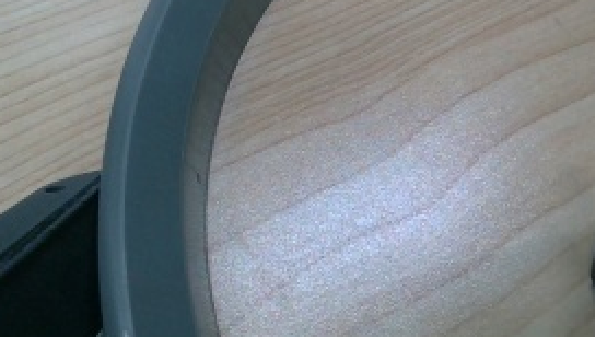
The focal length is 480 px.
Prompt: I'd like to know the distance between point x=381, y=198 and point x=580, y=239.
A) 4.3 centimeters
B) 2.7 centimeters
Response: A

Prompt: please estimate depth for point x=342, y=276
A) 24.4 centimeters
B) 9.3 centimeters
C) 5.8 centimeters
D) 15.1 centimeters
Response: B

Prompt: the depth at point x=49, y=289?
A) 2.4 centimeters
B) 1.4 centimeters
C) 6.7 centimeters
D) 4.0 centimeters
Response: C

